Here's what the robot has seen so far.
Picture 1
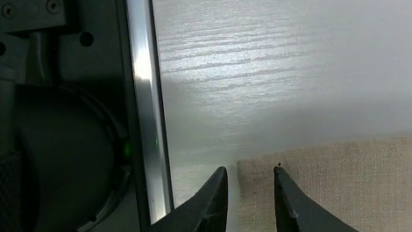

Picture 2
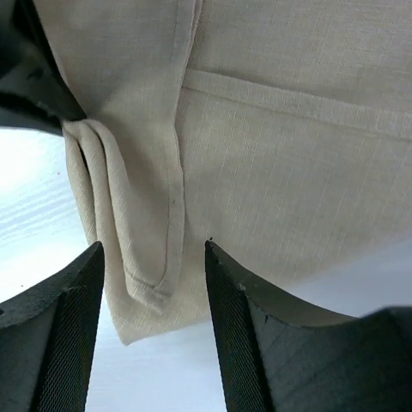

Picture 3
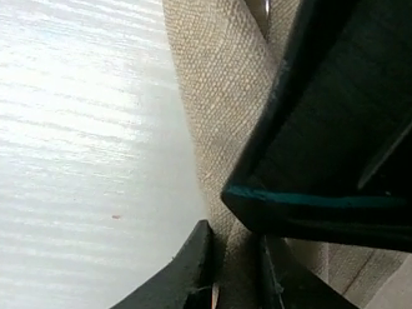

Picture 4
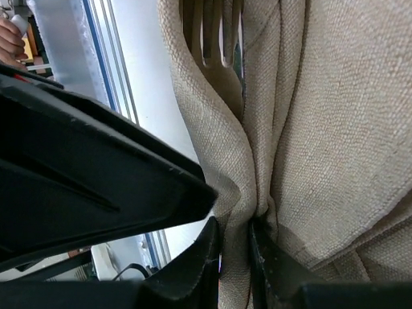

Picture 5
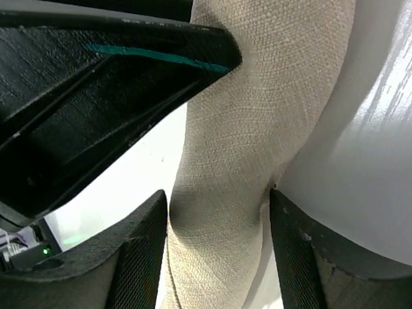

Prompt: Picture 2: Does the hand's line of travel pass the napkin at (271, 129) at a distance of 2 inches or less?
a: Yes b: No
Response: b

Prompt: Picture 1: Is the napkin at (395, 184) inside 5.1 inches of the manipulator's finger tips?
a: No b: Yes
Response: b

